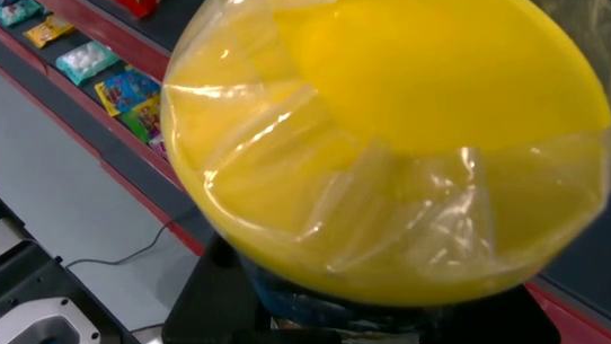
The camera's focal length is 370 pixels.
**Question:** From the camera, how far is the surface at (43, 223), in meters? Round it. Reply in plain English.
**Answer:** The surface at (43, 223) sits 1.34m from the camera.

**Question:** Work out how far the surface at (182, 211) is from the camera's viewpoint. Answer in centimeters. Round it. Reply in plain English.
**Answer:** The range from the camera to the surface at (182, 211) is 122cm.

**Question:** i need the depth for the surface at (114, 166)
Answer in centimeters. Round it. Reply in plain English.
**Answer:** The surface at (114, 166) lies at roughly 131cm from the camera.

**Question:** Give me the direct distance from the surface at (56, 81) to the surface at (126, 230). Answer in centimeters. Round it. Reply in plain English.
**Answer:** From the surface at (56, 81) to the surface at (126, 230) it is 53cm.

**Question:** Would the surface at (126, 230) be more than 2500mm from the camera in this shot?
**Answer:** No.

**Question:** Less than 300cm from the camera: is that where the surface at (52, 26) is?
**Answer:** Yes.

